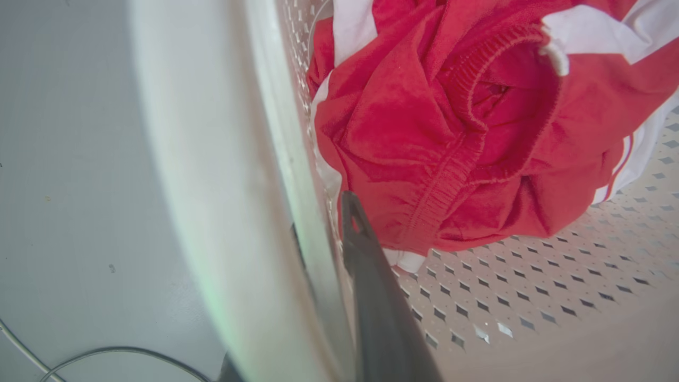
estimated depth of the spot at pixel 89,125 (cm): 37.1
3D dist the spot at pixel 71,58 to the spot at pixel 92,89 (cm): 6.3
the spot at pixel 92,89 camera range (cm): 37.1
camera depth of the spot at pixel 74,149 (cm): 37.1
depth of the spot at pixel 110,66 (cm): 37.8
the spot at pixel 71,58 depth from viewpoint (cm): 37.0
